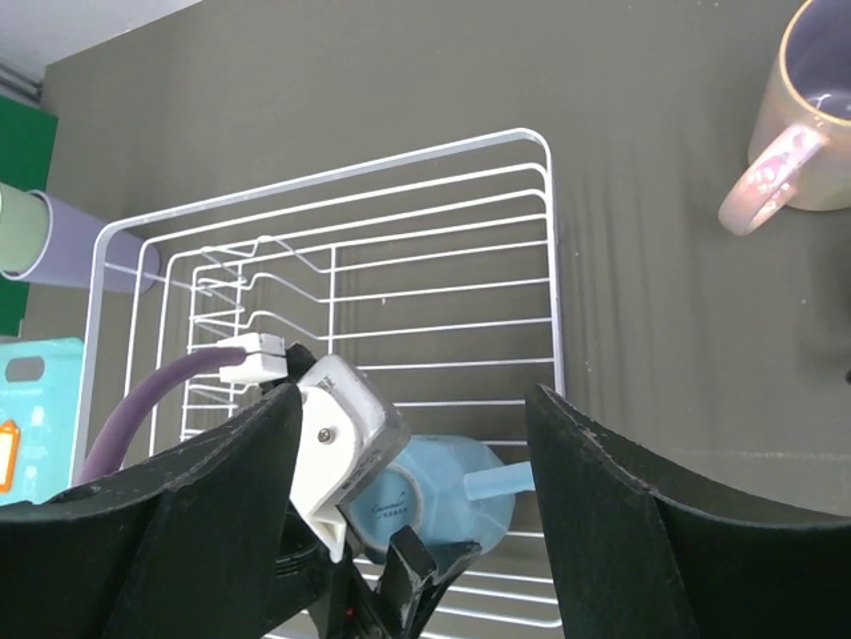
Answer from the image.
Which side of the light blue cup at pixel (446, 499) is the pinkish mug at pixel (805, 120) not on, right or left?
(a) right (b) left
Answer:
(b)
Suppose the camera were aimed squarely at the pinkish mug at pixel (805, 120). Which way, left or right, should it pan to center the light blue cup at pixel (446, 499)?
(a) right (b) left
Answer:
(b)
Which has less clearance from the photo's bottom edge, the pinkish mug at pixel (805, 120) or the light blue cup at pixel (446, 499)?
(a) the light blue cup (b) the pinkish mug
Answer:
(a)
